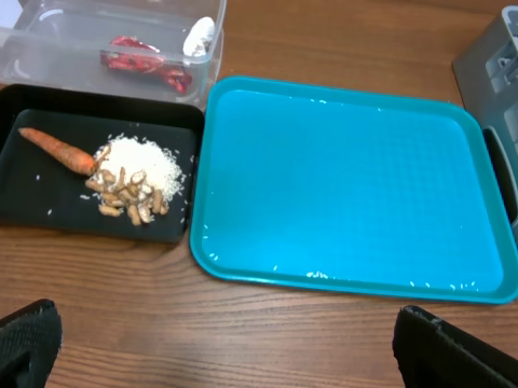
[request] How far is the thin orange carrot stick from the end effector fingertips? Tell me briefly.
[reply] 384 millimetres in a straight line.
[request] How far does the black tray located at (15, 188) sit from the gripper fingertips? Tell me briefly.
[reply] 424 millimetres.
